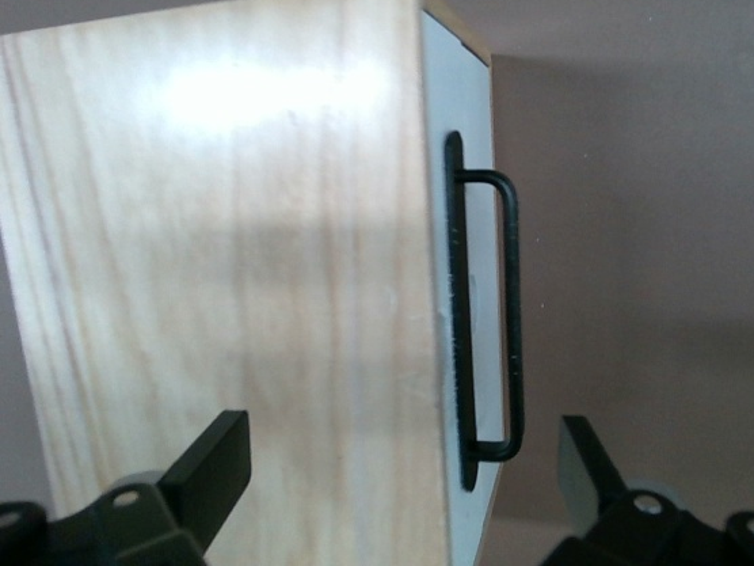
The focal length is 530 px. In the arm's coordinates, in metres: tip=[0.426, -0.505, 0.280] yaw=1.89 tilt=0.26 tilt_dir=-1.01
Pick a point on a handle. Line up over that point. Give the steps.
Handle: pixel (478, 451)
Where the gripper would land: (514, 268)
Gap right in the image ≈ 0.001 m
Gap up in the image ≈ -0.071 m
Image right, in the arm's axes = (cos(yaw), sin(yaw)) = (cos(1.89), sin(1.89)) = (-0.314, 0.949)
Image up, in the arm's axes = (-sin(yaw), cos(yaw)) = (-0.949, -0.314)
Move = gap right × image right + gap up × image up = 0.001 × (-0.314, 0.949) + (-0.071) × (-0.949, -0.314) = (0.067, 0.023) m
New position = tip + move = (0.426, -0.505) + (0.067, 0.023) = (0.493, -0.482) m
Distance to move = √(0.067² + 0.023²) = 0.071 m
Lined up before the move (within 0.02 m)? 0.071 ≥ 0.02, so no
